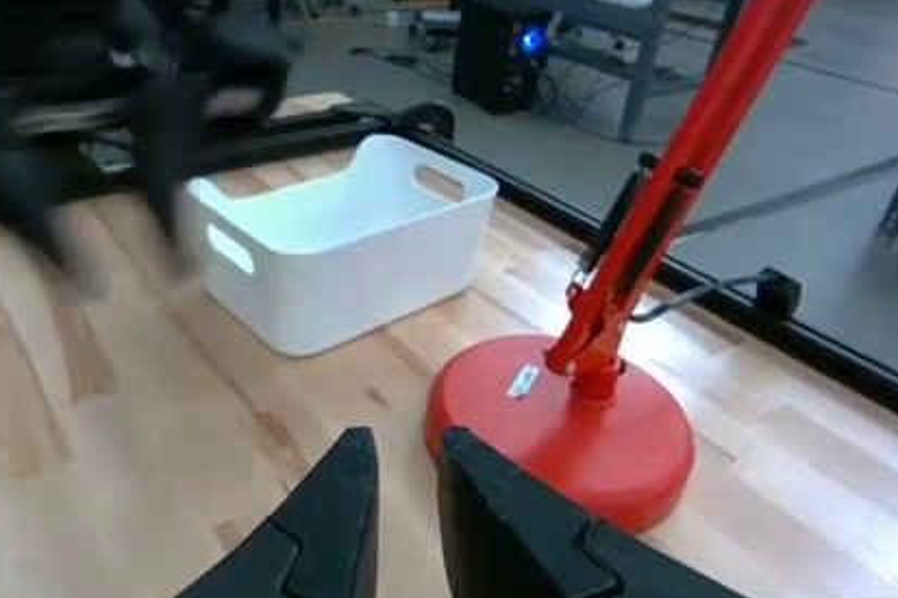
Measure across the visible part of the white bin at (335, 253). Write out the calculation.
Actual span ≈ 20.4 cm
Edge pixels: (208, 278), (491, 208)
Span in pixels = sqrt((491 - 208)^2 + (278 - 208)^2) = 292 px
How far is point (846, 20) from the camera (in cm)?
487.5
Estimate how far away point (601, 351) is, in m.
0.375
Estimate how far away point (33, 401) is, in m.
0.423
